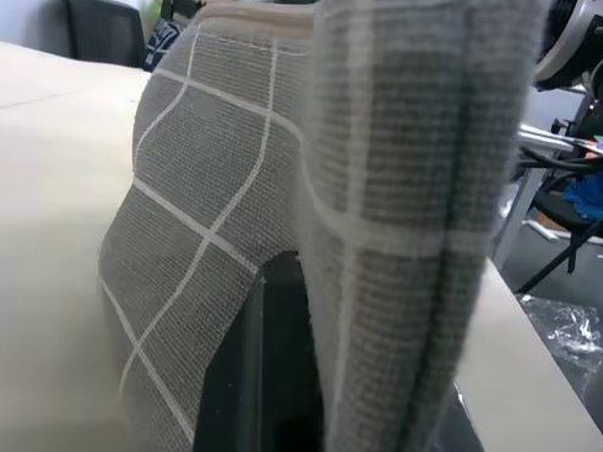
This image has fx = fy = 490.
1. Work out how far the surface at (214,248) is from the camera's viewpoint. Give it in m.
0.107 meters.
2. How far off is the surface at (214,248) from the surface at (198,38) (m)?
0.070 meters.
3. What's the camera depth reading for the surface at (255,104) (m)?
0.112 meters.
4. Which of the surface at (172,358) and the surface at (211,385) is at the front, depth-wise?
The surface at (211,385).
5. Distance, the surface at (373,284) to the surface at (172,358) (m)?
0.065 meters.
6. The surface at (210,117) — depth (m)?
0.125 meters.
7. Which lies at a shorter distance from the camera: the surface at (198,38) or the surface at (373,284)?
The surface at (373,284).
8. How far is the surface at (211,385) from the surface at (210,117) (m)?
0.080 meters.
